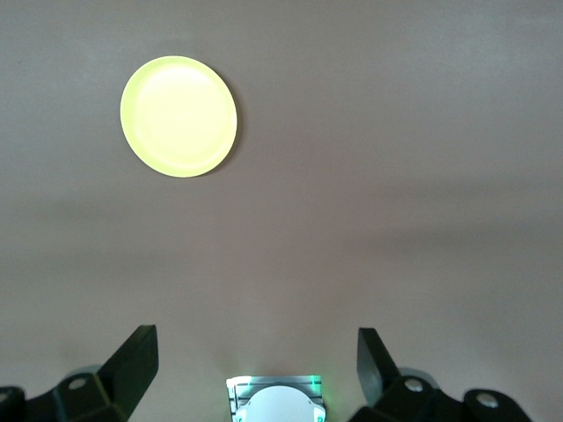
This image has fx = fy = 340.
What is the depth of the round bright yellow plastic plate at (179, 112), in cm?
52.1
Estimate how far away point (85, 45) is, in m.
0.52
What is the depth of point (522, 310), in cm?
63.6
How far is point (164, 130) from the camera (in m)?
0.55
